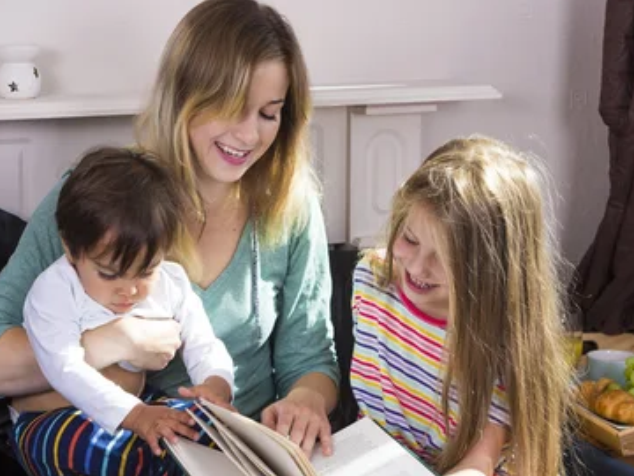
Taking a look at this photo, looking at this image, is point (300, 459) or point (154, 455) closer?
point (300, 459)

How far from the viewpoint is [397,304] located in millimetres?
1810

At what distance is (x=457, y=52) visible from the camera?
8.08ft

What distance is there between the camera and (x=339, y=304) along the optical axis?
2.18 metres

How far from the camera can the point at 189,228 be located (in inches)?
72.9

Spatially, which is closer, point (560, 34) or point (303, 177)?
point (303, 177)

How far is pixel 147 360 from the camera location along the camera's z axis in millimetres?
1674

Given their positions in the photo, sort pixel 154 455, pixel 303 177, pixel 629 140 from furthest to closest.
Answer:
1. pixel 629 140
2. pixel 303 177
3. pixel 154 455

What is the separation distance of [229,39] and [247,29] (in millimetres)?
31

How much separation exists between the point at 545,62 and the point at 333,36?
1.53 ft

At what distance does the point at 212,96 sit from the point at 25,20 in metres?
0.54

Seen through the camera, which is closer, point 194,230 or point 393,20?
point 194,230

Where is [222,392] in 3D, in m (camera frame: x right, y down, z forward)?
(-0.13, 0.21, 1.68)

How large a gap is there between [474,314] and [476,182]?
17cm

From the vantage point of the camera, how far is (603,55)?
2431mm

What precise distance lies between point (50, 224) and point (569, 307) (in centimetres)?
116

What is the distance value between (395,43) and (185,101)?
0.75 m

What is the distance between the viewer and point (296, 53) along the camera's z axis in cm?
180

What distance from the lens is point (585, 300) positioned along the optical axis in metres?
2.51

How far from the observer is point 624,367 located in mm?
2237

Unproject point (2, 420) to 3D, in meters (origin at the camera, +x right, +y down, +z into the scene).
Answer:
(-0.48, 0.28, 1.91)

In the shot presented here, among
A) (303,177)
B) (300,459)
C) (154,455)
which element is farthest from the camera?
(303,177)

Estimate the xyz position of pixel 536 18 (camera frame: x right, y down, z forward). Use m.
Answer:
(0.43, -0.43, 2.51)
